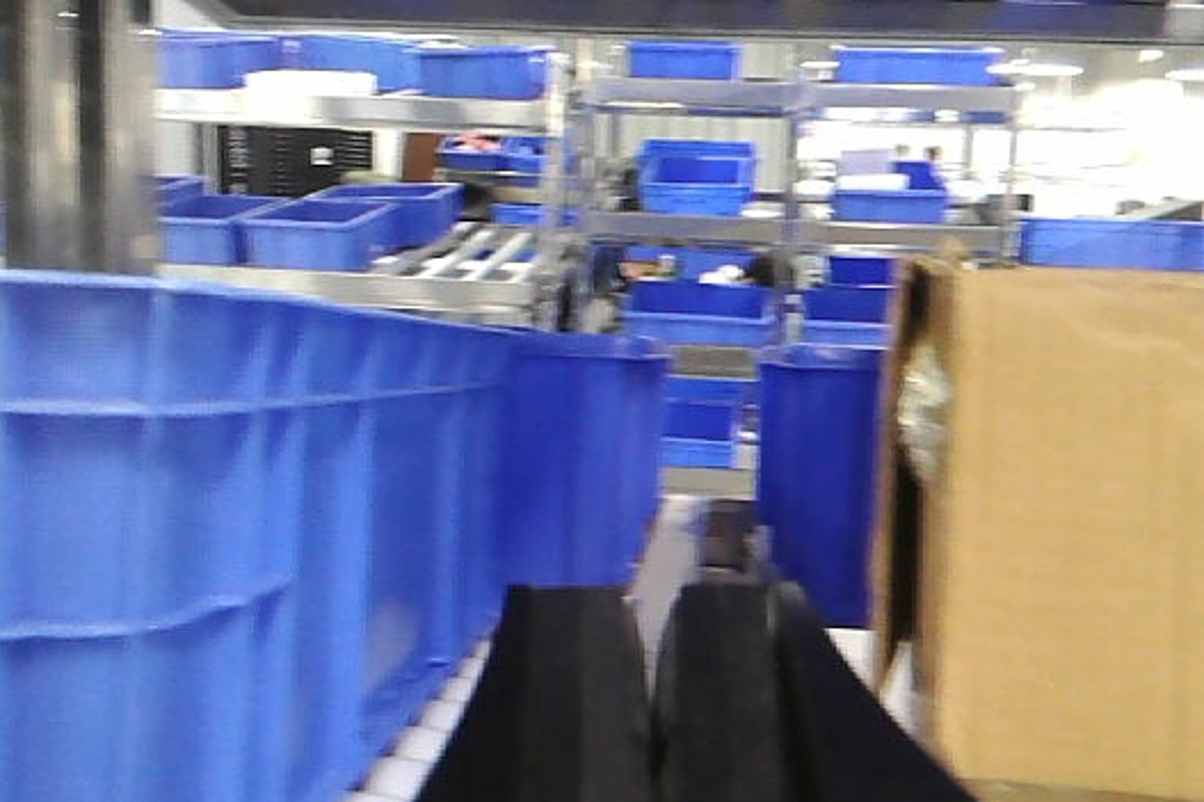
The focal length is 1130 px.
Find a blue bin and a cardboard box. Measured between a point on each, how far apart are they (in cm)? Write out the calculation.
Blue bin: pixel (174, 581), depth ≈ 28.2 cm
Cardboard box: pixel (1143, 560), depth ≈ 35.3 cm
Gap in the image plane ≈ 27.0 cm
Depth gap = 35.3 − 28.2 = 7.1 cm
Straight-line distance = √(gap in the image plane² + depth gap²) = √(27.0² + 7.1²) = 27.9 cm
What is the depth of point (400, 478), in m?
0.459
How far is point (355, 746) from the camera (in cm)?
39.0
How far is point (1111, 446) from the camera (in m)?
0.355
